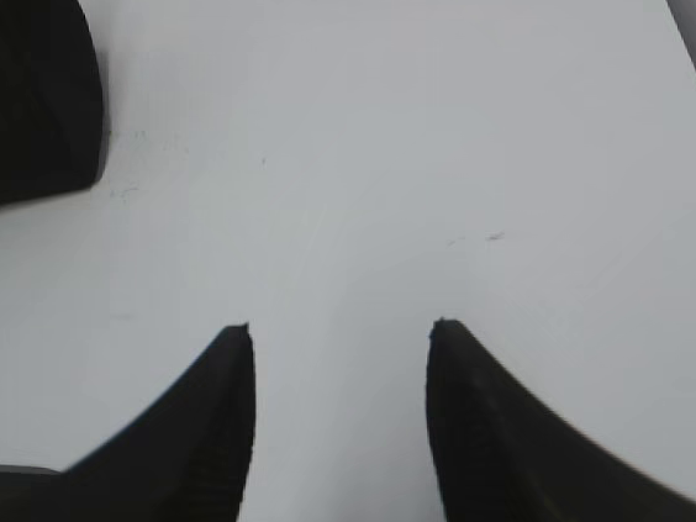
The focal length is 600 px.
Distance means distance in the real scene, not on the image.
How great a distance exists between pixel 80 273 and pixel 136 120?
128 mm

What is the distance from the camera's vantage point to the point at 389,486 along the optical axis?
0.31m

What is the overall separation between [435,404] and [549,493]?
0.05m

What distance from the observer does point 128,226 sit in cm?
39.5

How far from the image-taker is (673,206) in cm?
39.9

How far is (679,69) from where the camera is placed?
0.46 metres

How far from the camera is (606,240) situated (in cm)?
38.6

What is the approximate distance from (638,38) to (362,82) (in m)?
0.23

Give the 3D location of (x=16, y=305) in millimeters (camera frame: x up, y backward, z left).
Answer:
(-27, -368, 199)

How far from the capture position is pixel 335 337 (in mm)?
355

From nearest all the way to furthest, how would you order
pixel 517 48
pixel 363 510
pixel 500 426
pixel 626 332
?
pixel 500 426
pixel 363 510
pixel 626 332
pixel 517 48

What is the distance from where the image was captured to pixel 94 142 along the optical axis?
1.355 ft

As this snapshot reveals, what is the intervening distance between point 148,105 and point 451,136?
223 millimetres

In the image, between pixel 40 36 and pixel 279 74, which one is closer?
pixel 40 36

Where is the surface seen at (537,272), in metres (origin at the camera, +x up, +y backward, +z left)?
(-0.007, -0.375, -0.117)

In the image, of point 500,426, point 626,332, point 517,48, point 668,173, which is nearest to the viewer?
point 500,426

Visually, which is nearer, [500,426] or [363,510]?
[500,426]

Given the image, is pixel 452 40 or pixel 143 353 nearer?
pixel 143 353

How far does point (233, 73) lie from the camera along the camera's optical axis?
1.523 ft

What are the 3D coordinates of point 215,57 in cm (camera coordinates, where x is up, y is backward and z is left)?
(16.0, -47.3, 10.4)

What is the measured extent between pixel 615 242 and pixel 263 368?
23.3 centimetres

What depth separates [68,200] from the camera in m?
0.41

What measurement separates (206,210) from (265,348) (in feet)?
0.35
